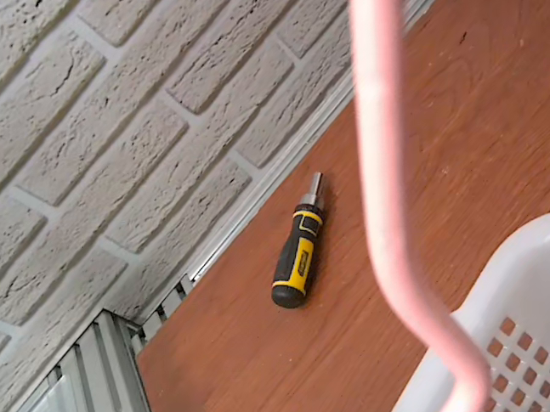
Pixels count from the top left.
What distance is point 501,330 from the camera at?
Roughly 23.0 cm from the viewpoint.

Report the point-to-point distance between point 354,339 and point 33,234.
34.8 cm or so.

Which is more close to camera, point 354,339 or point 445,312?
Point 445,312 is the nearer one.

